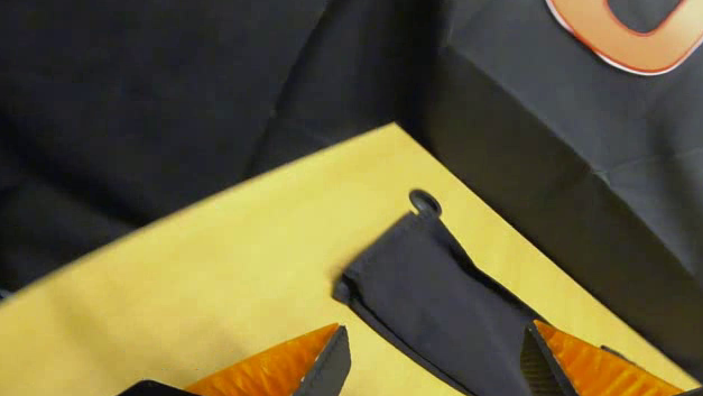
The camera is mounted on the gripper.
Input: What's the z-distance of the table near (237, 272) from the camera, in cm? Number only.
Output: 25.3
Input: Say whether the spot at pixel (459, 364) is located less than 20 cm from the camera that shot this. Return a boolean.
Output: False
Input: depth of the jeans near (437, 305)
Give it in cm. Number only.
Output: 31.7
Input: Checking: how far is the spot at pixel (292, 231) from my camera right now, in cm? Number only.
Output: 31.1
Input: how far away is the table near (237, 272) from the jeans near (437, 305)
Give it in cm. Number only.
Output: 18.5
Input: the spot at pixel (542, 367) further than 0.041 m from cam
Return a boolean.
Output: True
